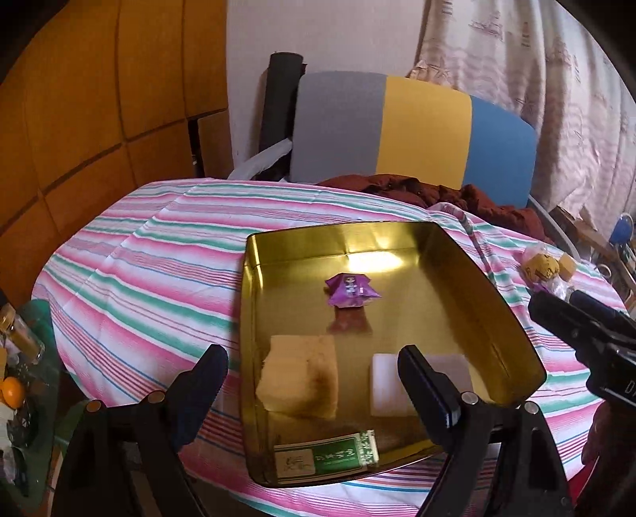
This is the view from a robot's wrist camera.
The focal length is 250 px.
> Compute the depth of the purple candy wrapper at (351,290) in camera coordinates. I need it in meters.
It's 0.251 m away.
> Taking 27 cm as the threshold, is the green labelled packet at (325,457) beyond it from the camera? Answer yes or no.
no
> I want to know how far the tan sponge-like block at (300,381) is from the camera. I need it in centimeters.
That's 17.2 cm.
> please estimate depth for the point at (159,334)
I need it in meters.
Maybe 0.241 m.
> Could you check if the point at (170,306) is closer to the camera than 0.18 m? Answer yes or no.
no
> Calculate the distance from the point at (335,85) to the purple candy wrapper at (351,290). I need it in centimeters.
They're about 97.7 cm apart.
